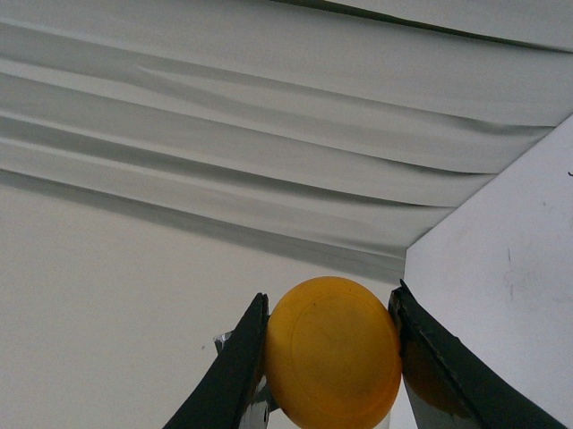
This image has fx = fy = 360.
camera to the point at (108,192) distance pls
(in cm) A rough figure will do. 78 centimeters.
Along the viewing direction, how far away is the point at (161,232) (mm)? 845 millimeters.
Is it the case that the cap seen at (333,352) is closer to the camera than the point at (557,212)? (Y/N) Y.
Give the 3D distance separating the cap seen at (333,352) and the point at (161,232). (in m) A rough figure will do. 0.82 meters.
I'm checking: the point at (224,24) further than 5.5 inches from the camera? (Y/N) Y.
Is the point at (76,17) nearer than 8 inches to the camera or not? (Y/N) N.
